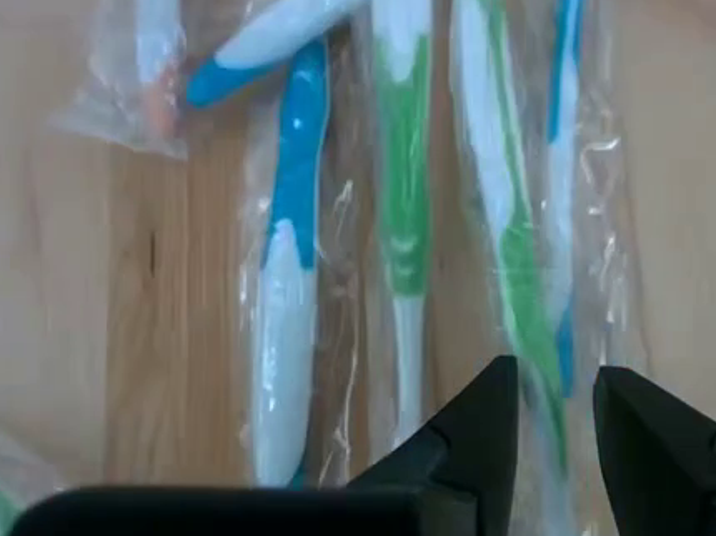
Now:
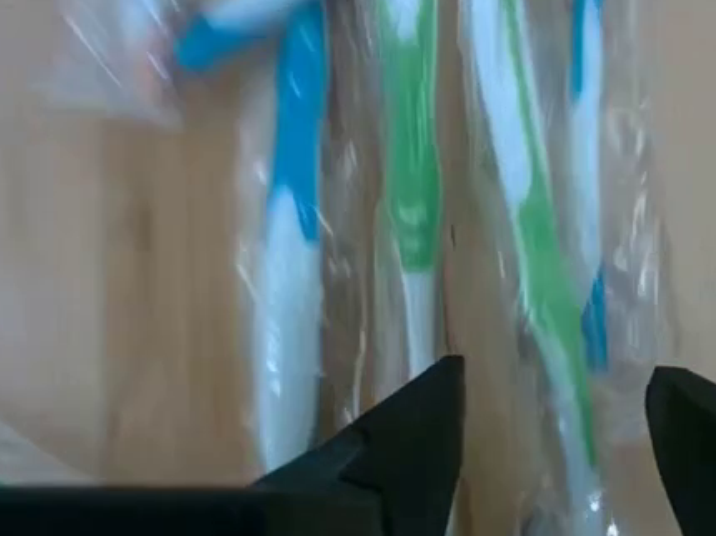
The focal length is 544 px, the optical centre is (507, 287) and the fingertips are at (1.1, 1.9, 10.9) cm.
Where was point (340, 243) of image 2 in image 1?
[335, 270]
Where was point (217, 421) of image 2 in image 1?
[214, 436]
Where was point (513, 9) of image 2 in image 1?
[500, 60]
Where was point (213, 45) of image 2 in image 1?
[222, 83]
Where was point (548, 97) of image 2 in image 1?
[531, 139]
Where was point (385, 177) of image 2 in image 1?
[379, 207]
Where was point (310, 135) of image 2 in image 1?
[309, 169]
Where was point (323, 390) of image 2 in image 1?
[315, 406]
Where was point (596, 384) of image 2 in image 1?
[569, 402]
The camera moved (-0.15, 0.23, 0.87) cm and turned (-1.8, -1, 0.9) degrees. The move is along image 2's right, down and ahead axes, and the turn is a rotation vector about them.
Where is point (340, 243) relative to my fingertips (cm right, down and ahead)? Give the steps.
In image 1: (335, 270)
Lens distortion: small
Without the rotation = (335, 270) rotated by (1.8, 1, -0.9) degrees = (345, 256)
Shift in y = 256 - 243 = 13 px
Pixels from centre = 256 - 287 = -31 px
Depth = (focal length * move down - pixels from centre * move ahead) / shift = (544 * 0.23 - (-31) * 0.87) / 13 = (125.12 - (-26.97)) / 13 = 152.09 / 13 = 11.7 cm
Right of the camera = (x - centre x) * depth / focal length = (340 - 507) * 11.7 / 544 = -3.6 cm
Down from the camera = (y - centre y) * depth / focal length = (243 - 287) * 11.7 / 544 = -0.9 cm
From the fingertips = (right, down, depth) - fingertips = (-3.6, -0.9, 11.7) - (1.1, 1.9, 10.9) = (-4.7, -2.8, 0.8) cm
Between the fingers? no
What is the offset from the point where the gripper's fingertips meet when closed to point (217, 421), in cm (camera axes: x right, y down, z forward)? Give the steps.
In image 1: (214, 436)
Lens distortion: small
Without the rotation = (214, 436) rotated by (1.8, 1, -0.9) degrees = (231, 421)
Shift in x = 231 - 217 = 14 px
Pixels from centre = 231 - 507 = -276 px
Depth = (focal length * move right - pixels from centre * move ahead) / shift = (544 * (-0.15) - (-276) * 0.87) / 14 = (-81.6 - (-240.12)) / 14 = 158.52 / 14 = 11.3 cm
Right of the camera = (x - centre x) * depth / focal length = (217 - 507) * 11.3 / 544 = -6.0 cm
Down from the camera = (y - centre y) * depth / focal length = (421 - 287) * 11.3 / 544 = 2.8 cm
From the fingertips = (right, down, depth) - fingertips = (-6.0, 2.8, 11.3) - (1.1, 1.9, 10.9) = (-7.1, 0.9, 0.4) cm
Between the fingers? no
